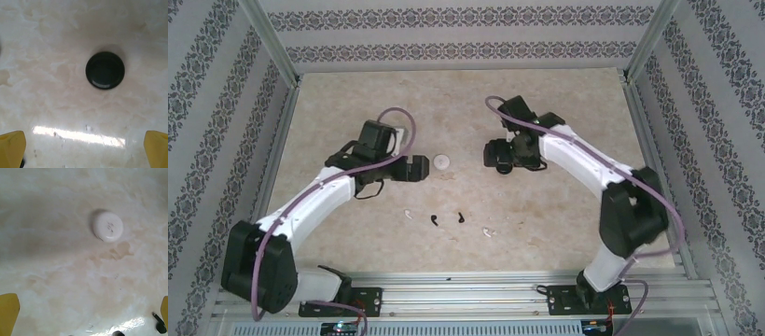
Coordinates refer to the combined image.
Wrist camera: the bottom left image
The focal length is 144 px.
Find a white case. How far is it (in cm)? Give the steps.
Pixel: (107, 226)
Edges: (97, 216), (118, 237)
Span in the image = sqrt((118 - 97)^2 + (237 - 216)^2) = 30 px
Physical span: about 4.8 cm
Depth = focal length * physical span / span in the image = 144 * 4.8 / 30 = 23.0 cm
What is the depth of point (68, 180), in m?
0.235
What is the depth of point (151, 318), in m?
0.242
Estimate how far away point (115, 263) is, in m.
0.238
